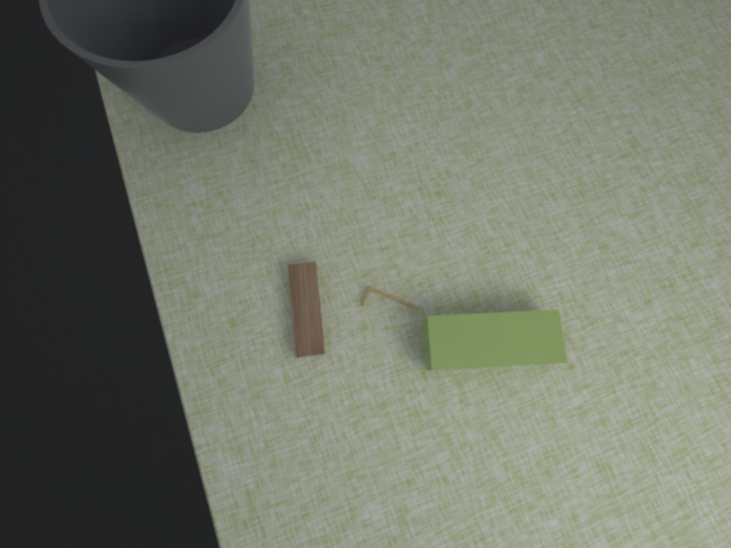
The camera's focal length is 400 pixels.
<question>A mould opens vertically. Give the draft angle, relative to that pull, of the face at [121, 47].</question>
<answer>~11 deg.</answer>
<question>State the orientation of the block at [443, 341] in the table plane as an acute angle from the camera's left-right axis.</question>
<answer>~3 deg.</answer>
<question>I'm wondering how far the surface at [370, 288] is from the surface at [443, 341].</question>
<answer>~0.067 m.</answer>
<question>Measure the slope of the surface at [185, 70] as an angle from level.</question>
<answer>~80 deg.</answer>
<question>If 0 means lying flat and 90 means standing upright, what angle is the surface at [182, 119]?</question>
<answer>~78 deg.</answer>
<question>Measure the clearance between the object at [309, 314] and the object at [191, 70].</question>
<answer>~0.131 m.</answer>
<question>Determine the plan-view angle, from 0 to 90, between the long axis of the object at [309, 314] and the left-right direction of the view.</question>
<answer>~83 deg.</answer>
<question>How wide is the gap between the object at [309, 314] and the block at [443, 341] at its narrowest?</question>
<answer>~0.073 m.</answer>
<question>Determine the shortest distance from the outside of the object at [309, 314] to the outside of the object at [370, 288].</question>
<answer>~0.030 m.</answer>
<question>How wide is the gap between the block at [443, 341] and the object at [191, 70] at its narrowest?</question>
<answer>~0.218 m.</answer>
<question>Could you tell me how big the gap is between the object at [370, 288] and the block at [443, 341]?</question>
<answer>~0.008 m.</answer>
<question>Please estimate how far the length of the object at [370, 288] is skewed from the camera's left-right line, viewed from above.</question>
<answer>~22 deg.</answer>
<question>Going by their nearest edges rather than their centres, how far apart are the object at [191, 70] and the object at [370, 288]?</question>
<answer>~0.177 m.</answer>
